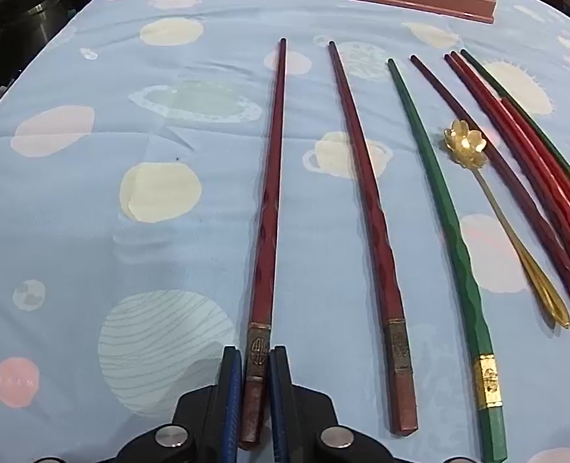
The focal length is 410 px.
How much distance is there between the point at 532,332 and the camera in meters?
0.142

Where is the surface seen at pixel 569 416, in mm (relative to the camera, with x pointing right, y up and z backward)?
(116, -71, -121)

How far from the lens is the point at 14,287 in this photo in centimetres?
13.2

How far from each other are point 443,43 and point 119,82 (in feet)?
0.803

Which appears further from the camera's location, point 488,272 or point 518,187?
point 518,187

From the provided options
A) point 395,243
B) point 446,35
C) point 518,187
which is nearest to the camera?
point 395,243

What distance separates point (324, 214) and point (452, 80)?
6.38 inches

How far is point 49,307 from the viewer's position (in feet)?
0.426

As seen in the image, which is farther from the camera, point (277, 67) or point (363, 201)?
point (277, 67)

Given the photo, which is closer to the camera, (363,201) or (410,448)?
(410,448)

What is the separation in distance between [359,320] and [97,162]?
13.5 centimetres

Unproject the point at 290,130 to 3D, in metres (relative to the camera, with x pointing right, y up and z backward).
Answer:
(0.003, 0.050, -0.197)

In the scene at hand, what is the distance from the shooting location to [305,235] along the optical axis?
0.160m

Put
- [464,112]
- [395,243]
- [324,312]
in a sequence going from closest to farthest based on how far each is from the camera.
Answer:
[324,312]
[395,243]
[464,112]

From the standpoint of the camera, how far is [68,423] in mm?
107

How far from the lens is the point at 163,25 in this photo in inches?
10.33

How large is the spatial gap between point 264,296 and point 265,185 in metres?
0.053

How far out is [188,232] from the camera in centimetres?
15.6

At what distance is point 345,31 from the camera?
0.275 meters

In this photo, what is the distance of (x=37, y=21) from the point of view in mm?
450

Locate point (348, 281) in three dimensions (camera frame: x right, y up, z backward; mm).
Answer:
(24, -18, -150)

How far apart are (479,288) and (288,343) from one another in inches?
3.27

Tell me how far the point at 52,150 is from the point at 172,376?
0.133 m
